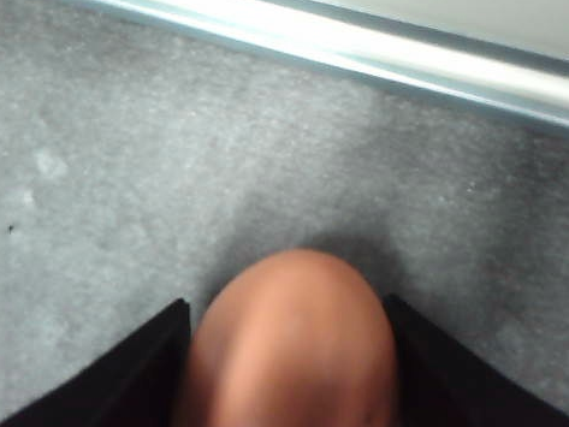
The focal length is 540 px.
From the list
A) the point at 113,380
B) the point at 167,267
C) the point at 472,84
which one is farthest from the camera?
the point at 167,267

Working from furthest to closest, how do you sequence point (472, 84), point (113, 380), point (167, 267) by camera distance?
1. point (167, 267)
2. point (472, 84)
3. point (113, 380)

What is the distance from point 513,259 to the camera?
0.125 metres

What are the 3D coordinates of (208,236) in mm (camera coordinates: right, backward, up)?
(-19, -133, -6)

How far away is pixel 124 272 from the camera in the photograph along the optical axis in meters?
0.133

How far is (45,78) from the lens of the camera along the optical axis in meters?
0.147

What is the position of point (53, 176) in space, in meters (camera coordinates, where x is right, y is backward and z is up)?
(-0.060, -0.141, 0.010)

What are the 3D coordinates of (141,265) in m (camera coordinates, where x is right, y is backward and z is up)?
(-0.035, -0.133, -0.013)

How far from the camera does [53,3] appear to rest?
0.499 ft

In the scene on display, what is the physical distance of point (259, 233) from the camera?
5.20 inches

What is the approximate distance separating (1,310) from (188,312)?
5.1 cm

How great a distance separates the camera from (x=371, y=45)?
0.109 metres

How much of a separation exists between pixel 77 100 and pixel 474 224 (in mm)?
107

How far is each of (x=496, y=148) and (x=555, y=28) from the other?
4.4 centimetres

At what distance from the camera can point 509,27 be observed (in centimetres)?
9.4

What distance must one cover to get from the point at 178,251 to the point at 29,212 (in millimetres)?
41

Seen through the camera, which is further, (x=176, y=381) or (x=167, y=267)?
(x=167, y=267)

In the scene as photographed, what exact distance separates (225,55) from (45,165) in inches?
2.18

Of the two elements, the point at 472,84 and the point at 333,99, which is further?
the point at 333,99

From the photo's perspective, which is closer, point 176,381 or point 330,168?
point 176,381

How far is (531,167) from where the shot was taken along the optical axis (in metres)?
0.129

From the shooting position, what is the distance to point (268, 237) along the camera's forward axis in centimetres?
13.2

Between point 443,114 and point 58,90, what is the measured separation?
10.2 centimetres
